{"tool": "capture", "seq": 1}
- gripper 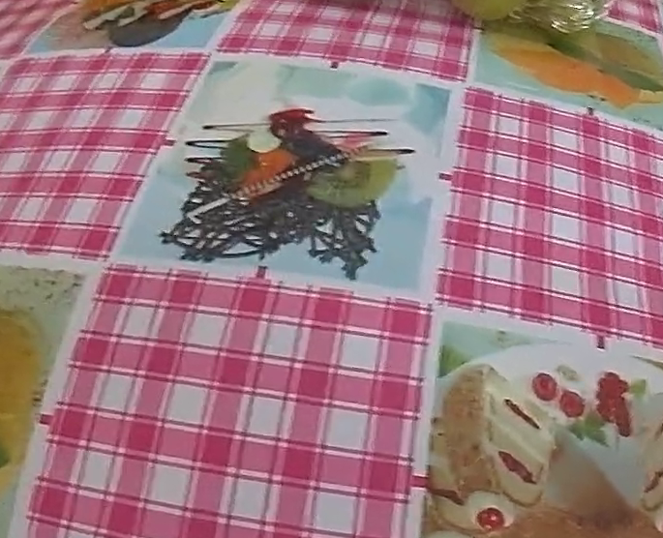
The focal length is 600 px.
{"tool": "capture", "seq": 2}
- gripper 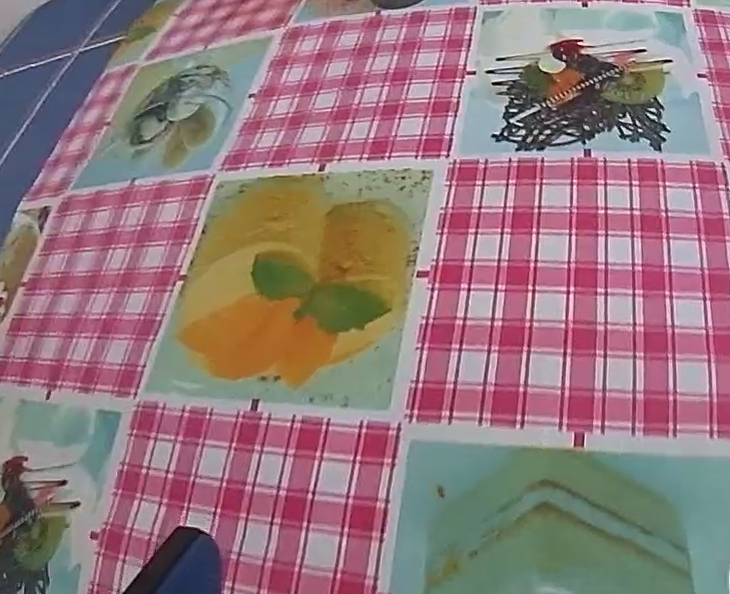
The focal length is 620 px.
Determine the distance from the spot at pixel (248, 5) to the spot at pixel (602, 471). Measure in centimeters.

39.3 cm.

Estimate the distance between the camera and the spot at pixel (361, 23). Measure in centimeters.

35.3 cm.

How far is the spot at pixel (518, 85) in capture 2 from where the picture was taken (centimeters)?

28.9 cm.

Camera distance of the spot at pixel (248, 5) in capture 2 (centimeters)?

41.4 cm.

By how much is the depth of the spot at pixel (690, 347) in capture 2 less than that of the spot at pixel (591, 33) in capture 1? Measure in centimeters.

12.3 cm.

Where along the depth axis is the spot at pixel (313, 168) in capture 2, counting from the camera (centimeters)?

29.5 cm.

